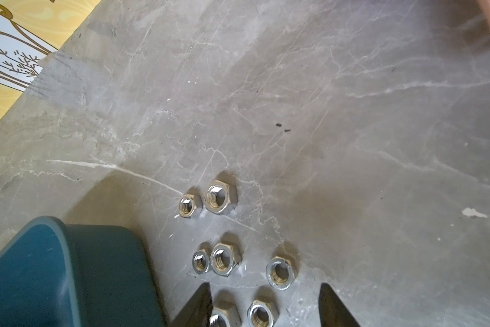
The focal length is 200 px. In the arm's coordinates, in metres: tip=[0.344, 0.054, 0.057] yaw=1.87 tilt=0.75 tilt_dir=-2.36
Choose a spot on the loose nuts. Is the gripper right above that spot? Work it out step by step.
Loose nuts: at (220, 196)
Going straight down, the gripper lands at: (289, 271)
Gap right in the picture ≈ -0.060 m
Gap up in the picture ≈ 0.050 m
Picture right, in the arm's axes = (cos(yaw), sin(yaw)) = (cos(1.87), sin(1.87)) = (-0.295, 0.956)
Picture up, in the arm's axes = (-sin(yaw), cos(yaw)) = (-0.956, -0.295)
Move = gap right · picture right + gap up · picture up = -0.060 · (-0.295, 0.956) + 0.050 · (-0.956, -0.295) = (-0.030, -0.072) m
Goal = tip + move = (0.344, 0.054) + (-0.030, -0.072) = (0.314, -0.018) m
Distance to move = √((-0.030)² + (-0.072)²) = 0.078 m
Lined up (within 0.02 m)? 0.078 ≥ 0.02, so no
